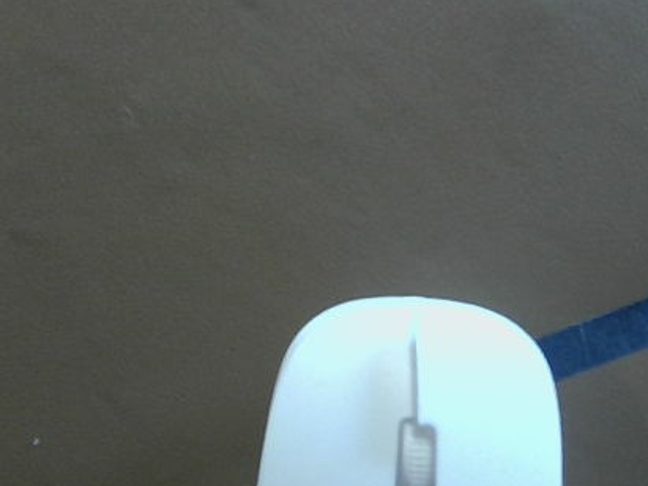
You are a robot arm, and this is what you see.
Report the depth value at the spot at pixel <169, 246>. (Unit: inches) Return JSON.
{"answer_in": 6.0}
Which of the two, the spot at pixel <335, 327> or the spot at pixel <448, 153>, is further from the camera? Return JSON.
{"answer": "spot at pixel <448, 153>"}
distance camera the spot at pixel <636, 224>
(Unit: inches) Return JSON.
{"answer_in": 5.9}
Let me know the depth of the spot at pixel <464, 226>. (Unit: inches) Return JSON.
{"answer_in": 6.0}
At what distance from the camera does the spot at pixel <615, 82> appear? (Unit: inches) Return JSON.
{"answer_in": 5.9}
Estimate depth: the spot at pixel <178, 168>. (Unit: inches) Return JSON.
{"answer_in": 6.0}
